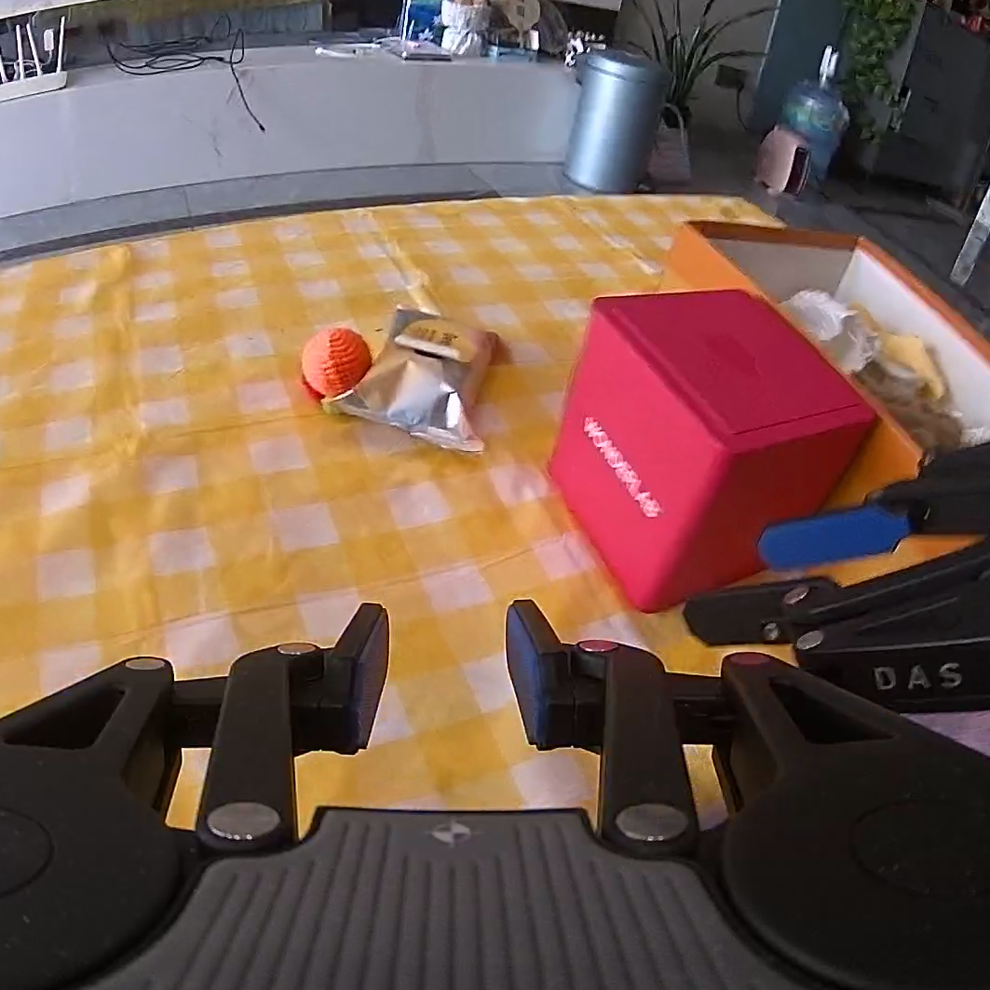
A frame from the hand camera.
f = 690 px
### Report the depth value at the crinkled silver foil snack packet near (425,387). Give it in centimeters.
Somewhere near 39.5 cm.

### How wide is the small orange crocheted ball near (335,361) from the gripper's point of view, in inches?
Around 1.7 in, I'd say.

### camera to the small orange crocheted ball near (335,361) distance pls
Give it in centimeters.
39.1 cm from the camera.

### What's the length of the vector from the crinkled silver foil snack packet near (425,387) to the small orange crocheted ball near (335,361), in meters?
I get 0.053 m.

